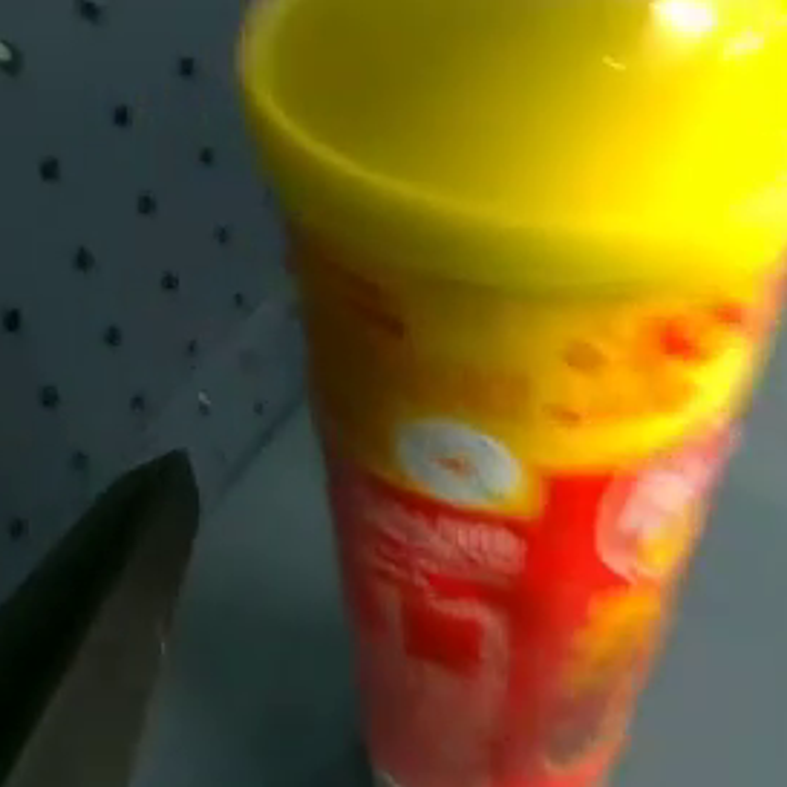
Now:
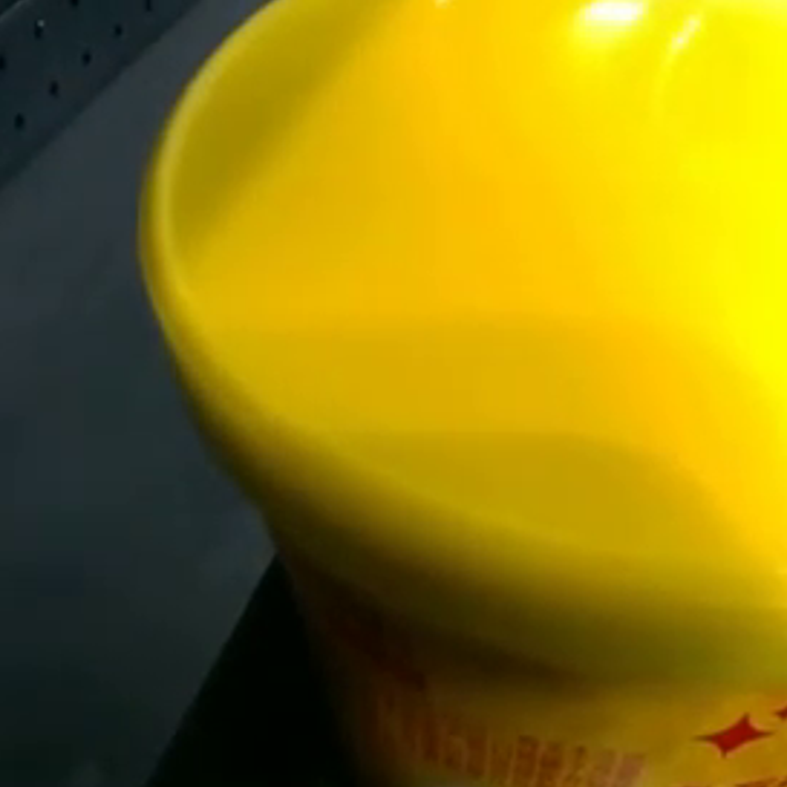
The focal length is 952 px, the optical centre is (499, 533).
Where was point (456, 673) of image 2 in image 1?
on the gripper
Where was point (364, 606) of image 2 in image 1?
on the gripper
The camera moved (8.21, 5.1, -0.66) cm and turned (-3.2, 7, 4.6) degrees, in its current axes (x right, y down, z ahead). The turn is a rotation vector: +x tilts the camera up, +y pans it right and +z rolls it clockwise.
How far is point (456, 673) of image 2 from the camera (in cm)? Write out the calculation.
In image 1: it moves with the camera, so can't triangulate
Depth by eye ≈ 5.8 cm
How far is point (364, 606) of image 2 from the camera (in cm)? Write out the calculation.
In image 1: it moves with the camera, so can't triangulate
Depth by eye ≈ 5.8 cm
